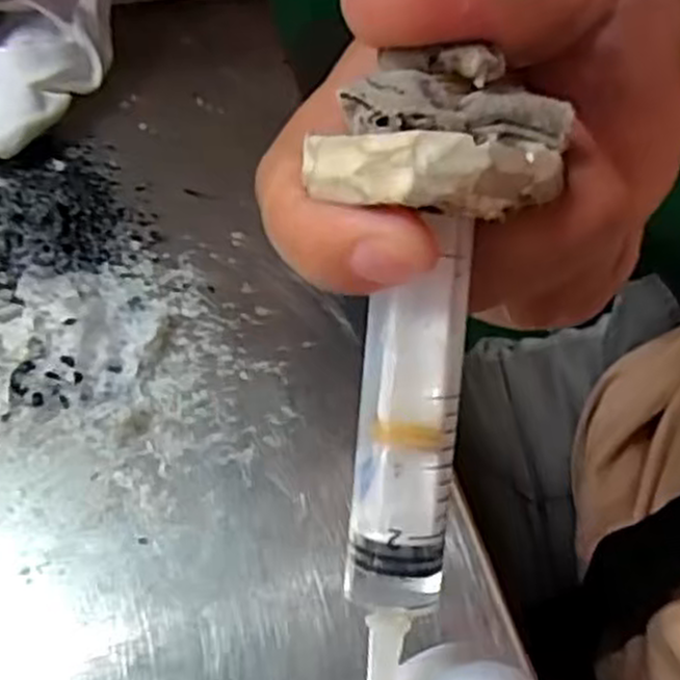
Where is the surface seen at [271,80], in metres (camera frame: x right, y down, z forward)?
(-0.030, -0.111, 0.345)

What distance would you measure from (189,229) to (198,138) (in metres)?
0.05

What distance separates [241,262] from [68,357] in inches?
2.85

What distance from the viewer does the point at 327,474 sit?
10.27 inches

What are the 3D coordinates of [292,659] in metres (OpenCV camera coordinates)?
(-0.014, 0.086, 0.238)

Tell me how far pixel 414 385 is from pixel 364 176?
3.8 centimetres

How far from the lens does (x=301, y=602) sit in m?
0.24

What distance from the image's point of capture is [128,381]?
0.27 m

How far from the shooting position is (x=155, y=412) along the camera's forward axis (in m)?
0.26

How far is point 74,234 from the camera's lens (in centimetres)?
29.0

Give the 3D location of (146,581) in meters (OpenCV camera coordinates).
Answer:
(-0.056, 0.067, 0.241)

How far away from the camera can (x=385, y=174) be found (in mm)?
121

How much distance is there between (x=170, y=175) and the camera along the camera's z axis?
0.31 m

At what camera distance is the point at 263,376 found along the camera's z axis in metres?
0.28

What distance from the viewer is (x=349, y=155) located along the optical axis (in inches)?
4.91
